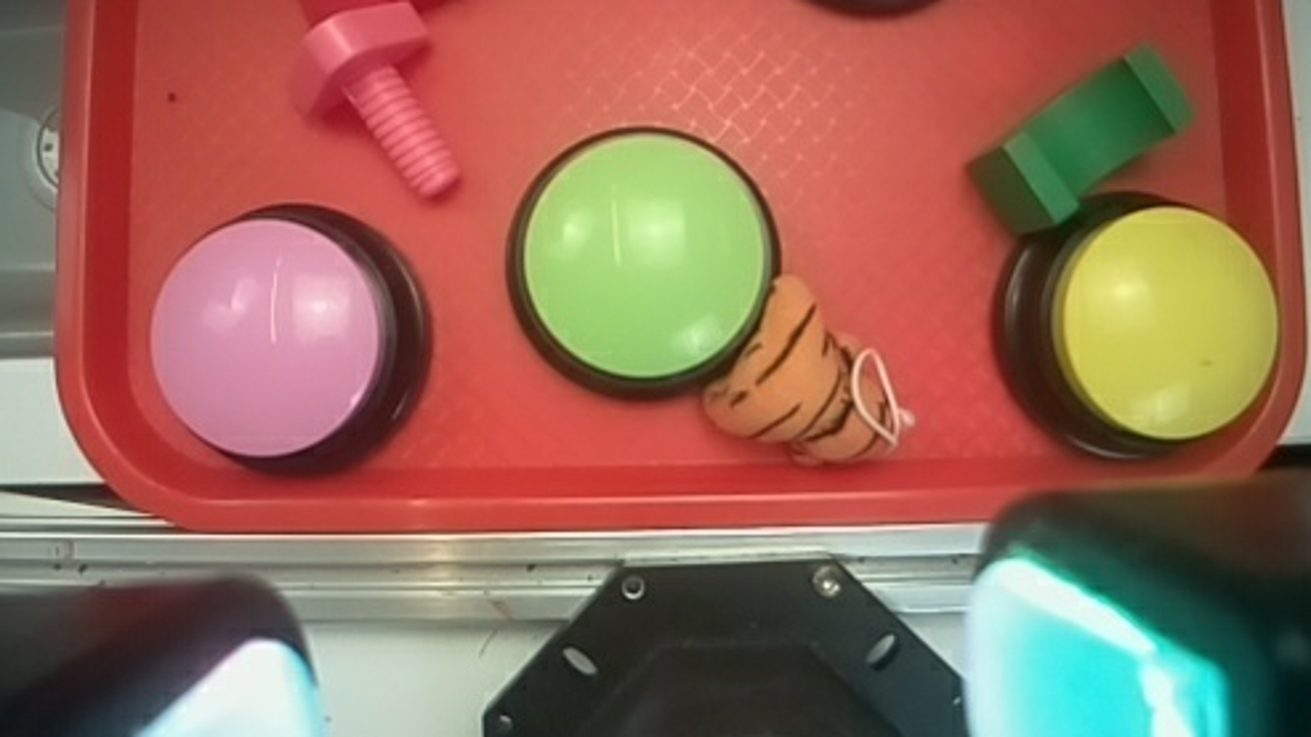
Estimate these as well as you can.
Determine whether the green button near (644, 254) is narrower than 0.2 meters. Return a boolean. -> True
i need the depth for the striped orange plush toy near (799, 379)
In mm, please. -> 253 millimeters
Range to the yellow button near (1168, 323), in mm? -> 260 millimeters
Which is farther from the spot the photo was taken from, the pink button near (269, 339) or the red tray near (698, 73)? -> The red tray
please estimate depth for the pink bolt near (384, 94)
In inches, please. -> 10.7 inches
